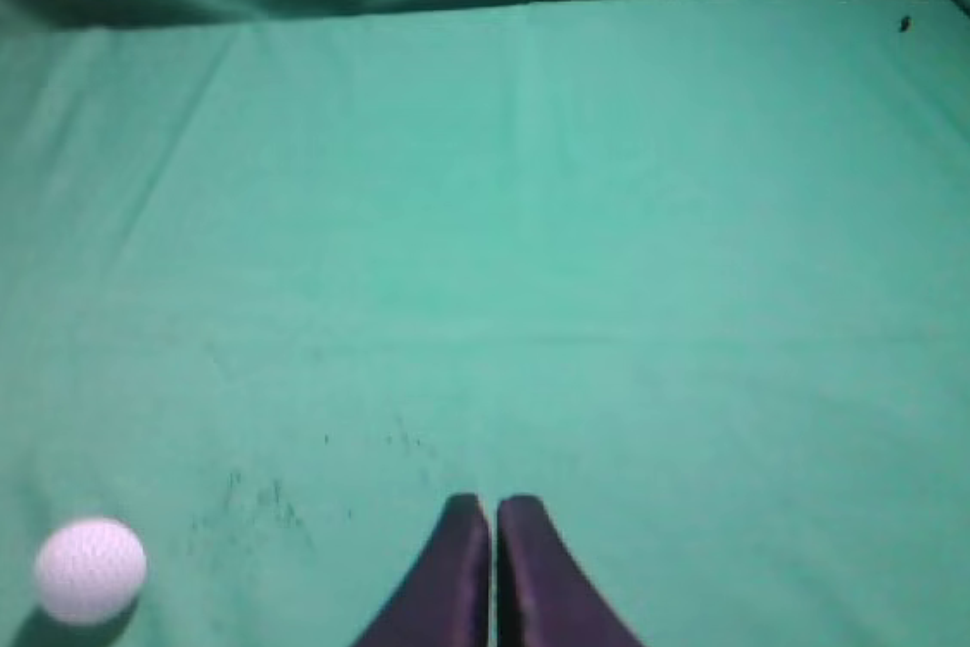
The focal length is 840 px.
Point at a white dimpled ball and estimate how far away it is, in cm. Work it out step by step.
Pixel: (93, 566)
Edge pixels: (90, 518), (90, 625)
Apparent size = 625 − 518 = 107 px
Real size ≈ 3.9 cm
Distance = focal length × real size ÷ apparent size = 840 × 3.9 ÷ 107 = 30.6 cm
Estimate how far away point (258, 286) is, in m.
0.467
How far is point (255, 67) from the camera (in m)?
0.639
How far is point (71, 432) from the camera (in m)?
0.408
